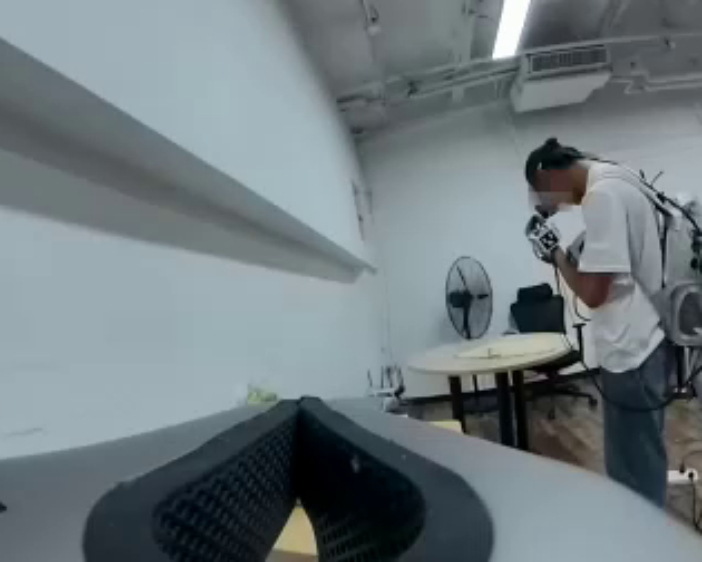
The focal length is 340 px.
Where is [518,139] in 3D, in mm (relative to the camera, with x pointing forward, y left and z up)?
(3265, -1803, 1434)

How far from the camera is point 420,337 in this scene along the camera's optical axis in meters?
3.40

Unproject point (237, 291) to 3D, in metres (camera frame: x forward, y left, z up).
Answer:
(1.021, 0.354, -0.036)

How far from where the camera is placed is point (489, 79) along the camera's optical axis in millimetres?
2847

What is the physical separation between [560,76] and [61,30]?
3649 millimetres

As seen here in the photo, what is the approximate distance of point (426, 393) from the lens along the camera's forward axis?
3.35 metres

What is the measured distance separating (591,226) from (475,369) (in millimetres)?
927

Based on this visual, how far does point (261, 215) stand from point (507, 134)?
3.24 metres

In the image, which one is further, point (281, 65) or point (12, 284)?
point (281, 65)

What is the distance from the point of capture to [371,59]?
239.8 centimetres

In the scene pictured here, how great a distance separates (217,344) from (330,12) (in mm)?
2234

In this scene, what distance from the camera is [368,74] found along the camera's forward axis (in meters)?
2.58

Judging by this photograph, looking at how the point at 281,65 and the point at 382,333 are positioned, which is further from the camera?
the point at 382,333

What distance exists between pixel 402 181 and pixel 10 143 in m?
3.48

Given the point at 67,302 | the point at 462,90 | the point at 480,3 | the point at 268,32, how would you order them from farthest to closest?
1. the point at 462,90
2. the point at 480,3
3. the point at 268,32
4. the point at 67,302

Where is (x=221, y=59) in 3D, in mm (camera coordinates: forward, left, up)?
(761, 343, 610)

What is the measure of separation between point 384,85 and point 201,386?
2919 mm

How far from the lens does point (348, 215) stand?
240.1 centimetres

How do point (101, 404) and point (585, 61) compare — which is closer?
point (101, 404)

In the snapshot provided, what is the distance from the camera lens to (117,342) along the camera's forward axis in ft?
1.78

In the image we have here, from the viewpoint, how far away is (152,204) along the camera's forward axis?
668 millimetres

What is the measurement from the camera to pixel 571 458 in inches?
71.33

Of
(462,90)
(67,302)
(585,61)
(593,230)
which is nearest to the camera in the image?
(67,302)
